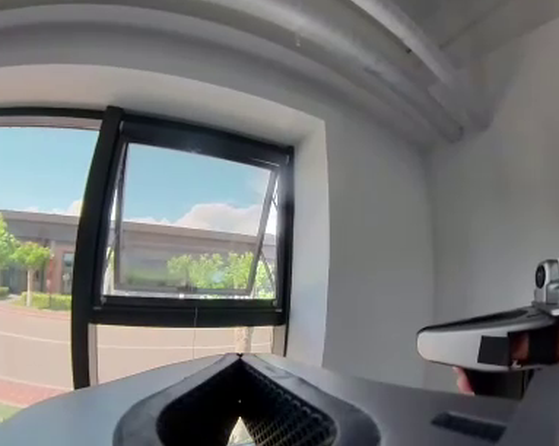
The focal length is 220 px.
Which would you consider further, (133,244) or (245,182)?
(245,182)

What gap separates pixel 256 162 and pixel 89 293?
0.97m

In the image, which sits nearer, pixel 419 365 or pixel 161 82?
pixel 161 82

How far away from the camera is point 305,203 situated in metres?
1.05

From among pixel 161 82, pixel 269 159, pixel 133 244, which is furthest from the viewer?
pixel 269 159

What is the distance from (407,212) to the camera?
4.179 ft

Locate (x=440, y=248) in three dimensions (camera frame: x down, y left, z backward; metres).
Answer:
(0.152, -1.123, -1.411)

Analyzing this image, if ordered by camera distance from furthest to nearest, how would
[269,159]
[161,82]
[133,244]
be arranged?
1. [269,159]
2. [133,244]
3. [161,82]

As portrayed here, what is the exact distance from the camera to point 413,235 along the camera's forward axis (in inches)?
50.06

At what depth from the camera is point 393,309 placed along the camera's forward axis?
1.05 meters

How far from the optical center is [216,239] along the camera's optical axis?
1144 mm

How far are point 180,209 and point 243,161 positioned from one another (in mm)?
406

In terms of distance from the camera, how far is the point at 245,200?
1236mm

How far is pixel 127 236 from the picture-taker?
909 mm

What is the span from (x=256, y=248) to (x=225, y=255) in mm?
188

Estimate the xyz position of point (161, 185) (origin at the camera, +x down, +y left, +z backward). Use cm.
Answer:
(-20.0, 58.4, -100.5)

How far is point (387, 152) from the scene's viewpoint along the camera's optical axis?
1.27m

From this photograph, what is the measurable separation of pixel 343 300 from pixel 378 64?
1.05m

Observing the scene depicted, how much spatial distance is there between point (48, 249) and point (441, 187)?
2312mm

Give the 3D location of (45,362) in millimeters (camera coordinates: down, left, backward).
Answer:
(588, 983, -507)

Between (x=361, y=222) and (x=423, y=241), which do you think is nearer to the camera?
(x=361, y=222)

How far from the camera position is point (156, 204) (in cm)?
99.1

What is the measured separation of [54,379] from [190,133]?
130.6 centimetres
